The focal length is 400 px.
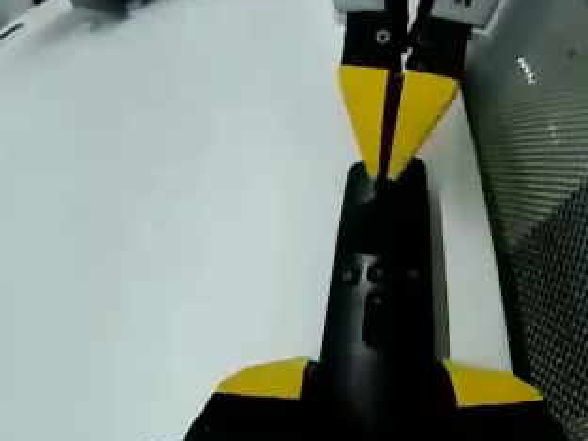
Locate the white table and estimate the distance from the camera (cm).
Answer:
[100, 189], 22.8 cm

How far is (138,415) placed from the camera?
0.132 metres

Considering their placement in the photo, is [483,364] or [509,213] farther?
[509,213]

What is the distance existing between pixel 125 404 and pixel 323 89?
22.6cm

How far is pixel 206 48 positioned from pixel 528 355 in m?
0.362

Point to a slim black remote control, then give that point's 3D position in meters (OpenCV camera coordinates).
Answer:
[381,302], at (0.028, 0.028, 0.128)

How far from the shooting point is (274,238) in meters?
0.181

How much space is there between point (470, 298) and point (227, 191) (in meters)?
0.130

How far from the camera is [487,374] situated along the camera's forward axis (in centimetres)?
9.0

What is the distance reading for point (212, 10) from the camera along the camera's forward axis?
0.451 m

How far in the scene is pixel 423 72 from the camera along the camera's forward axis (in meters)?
0.134

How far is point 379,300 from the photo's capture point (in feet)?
0.423

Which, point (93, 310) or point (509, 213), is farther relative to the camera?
point (509, 213)

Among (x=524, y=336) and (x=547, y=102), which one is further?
(x=547, y=102)

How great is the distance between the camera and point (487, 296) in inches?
5.55

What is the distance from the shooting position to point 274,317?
0.154 m

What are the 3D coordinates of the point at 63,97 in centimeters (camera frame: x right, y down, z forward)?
(-24.1, -11.1, 34.2)

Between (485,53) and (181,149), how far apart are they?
0.218 metres

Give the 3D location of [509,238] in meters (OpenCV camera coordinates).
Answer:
(0.111, 0.012, 0.186)
